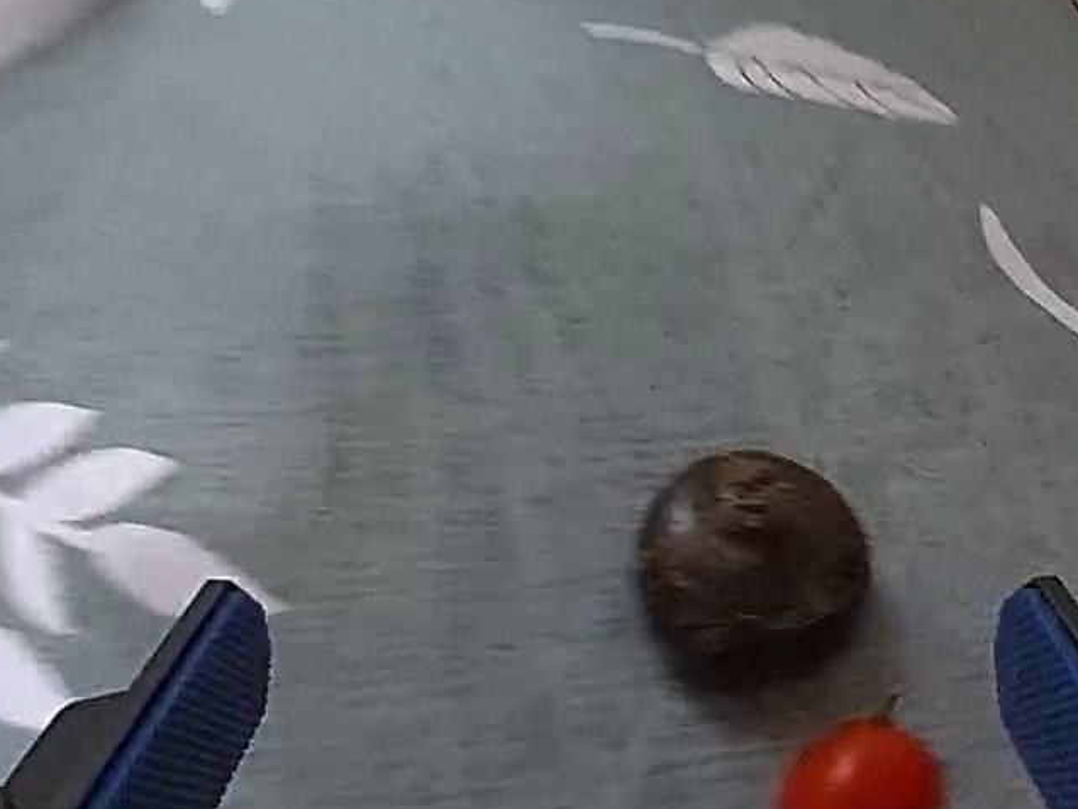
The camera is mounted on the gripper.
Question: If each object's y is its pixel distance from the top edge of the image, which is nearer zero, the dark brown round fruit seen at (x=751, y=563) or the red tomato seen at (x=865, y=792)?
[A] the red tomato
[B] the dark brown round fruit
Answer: B

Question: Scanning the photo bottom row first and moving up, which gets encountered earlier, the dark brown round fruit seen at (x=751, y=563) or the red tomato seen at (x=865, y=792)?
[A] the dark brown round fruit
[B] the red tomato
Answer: B

